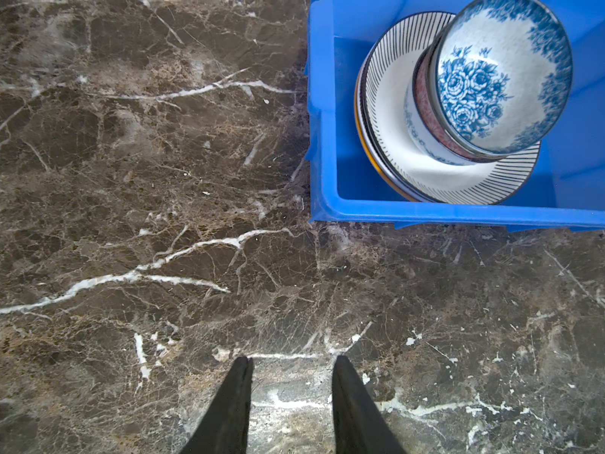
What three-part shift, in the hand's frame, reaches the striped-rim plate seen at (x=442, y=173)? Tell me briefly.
It's 16.8 centimetres right, 1.2 centimetres up and 20.8 centimetres forward.
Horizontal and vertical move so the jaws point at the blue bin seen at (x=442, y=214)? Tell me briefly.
You'd go 11.9 centimetres right and 0.8 centimetres up.
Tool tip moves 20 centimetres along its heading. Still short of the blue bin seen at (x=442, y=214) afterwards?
nope
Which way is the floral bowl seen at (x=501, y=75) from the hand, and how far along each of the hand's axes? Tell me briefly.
About 20.2 centimetres right, 10.0 centimetres up and 21.1 centimetres forward.
